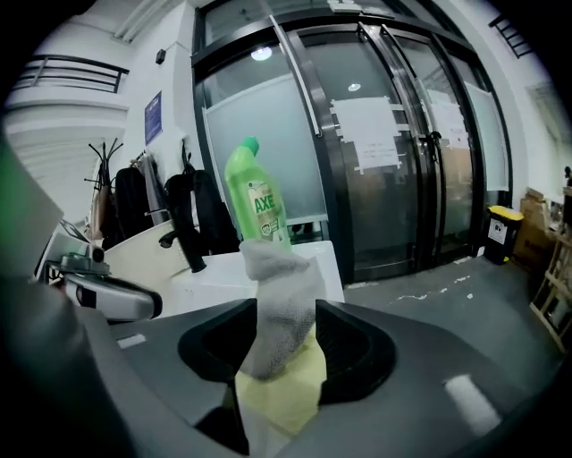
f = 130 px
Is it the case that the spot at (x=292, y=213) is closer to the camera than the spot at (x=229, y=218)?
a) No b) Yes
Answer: a)
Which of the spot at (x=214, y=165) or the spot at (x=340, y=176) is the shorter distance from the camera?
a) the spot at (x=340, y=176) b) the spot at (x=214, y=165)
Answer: a)
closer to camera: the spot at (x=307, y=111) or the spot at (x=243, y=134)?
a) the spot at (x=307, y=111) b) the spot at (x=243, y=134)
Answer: a)
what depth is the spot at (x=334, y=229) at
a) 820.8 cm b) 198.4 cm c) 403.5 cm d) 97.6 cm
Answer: d)
